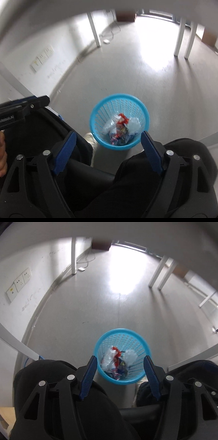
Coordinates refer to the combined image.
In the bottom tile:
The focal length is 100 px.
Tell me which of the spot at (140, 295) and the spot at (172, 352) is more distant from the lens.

The spot at (140, 295), I'd say.

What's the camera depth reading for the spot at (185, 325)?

Around 94.4 centimetres.

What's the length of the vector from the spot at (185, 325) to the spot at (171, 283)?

About 92.7 centimetres, straight-line.

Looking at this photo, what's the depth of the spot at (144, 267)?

Approximately 152.1 centimetres.

